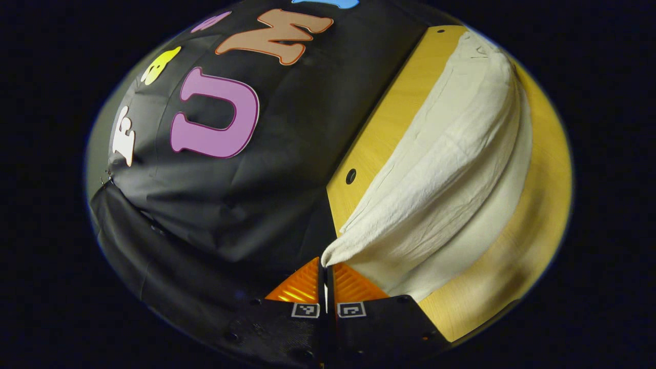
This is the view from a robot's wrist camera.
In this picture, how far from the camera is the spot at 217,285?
0.412 meters

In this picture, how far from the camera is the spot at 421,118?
0.285 meters

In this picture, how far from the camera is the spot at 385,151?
0.386 meters

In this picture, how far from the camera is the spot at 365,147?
0.490 meters

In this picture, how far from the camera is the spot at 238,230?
0.543 meters

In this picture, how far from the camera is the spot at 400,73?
0.397 meters

